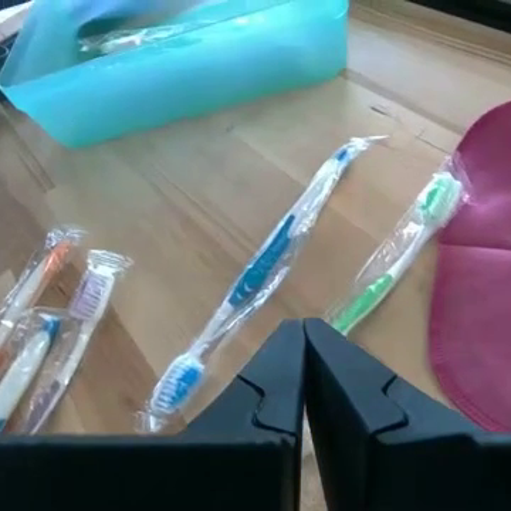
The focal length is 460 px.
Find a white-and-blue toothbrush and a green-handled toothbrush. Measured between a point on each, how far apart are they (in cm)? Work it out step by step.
White-and-blue toothbrush: pixel (270, 264), depth ≈ 25.1 cm
Green-handled toothbrush: pixel (440, 198), depth ≈ 23.7 cm
Offset in the image plane ≈ 9.4 cm
Depth offset = 25.1 - 23.7 = 1.4 cm
Distance = √(offset in the image plane² + depth offset²) = √(9.4² + 1.4²) = 9.5 cm
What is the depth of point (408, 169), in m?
0.271
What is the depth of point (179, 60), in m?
0.312
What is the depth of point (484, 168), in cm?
25.2
